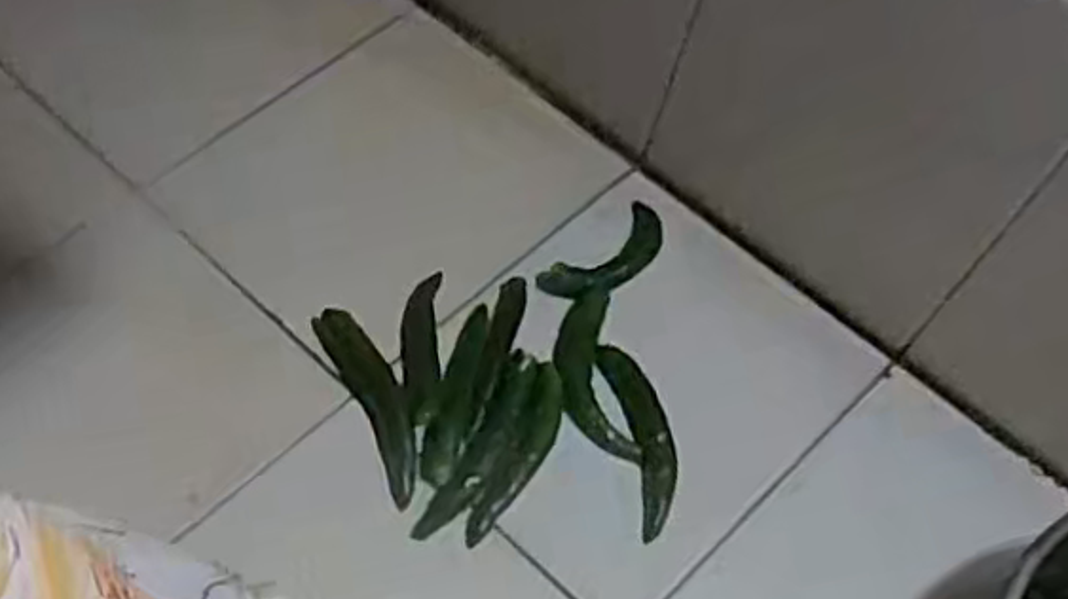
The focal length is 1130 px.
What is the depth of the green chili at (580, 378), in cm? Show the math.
Opposite edges: (596, 292), (631, 463)
True size: about 10.2 cm
Size in the image = sqrt((631 - 596)^2 + (463 - 292)^2) = 175 px
Distance = focal length * true size / size in the image = 1130 * 10.2 / 175 = 65.9 cm
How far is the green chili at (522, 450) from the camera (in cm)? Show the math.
Opposite edges: (553, 366), (468, 547)
True size: about 11.1 cm
Size in the image = sqrt((553 - 468)^2 + (547 - 366)^2) = 200 px
Distance = focal length * true size / size in the image = 1130 * 11.1 / 200 = 62.7 cm
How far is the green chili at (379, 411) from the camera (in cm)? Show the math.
Opposite edges: (324, 308), (413, 497)
True size: about 11.9 cm
Size in the image = sqrt((413 - 324)^2 + (497 - 308)^2) = 209 px
Distance = focal length * true size / size in the image = 1130 * 11.9 / 209 = 64.3 cm
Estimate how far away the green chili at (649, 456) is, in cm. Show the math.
Opposite edges: (607, 343), (658, 538)
True size: about 11.3 cm
Size in the image = sqrt((658 - 607)^2 + (538 - 343)^2) = 202 px
Distance = focal length * true size / size in the image = 1130 * 11.3 / 202 = 63.2 cm
